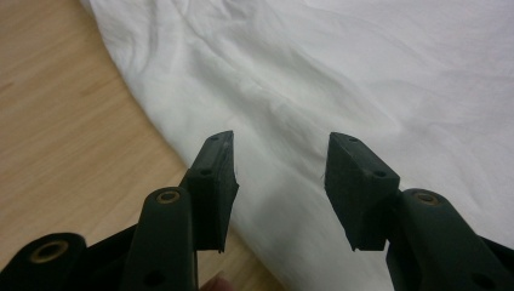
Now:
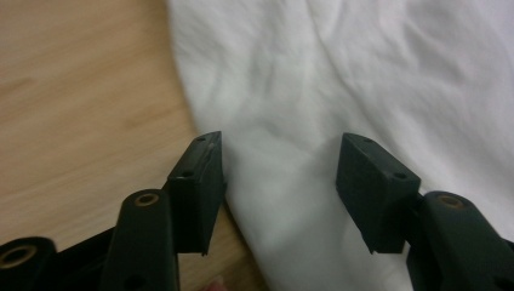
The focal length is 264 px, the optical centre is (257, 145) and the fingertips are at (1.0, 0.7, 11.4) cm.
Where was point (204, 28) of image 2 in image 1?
[119, 24]
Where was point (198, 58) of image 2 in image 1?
[119, 43]
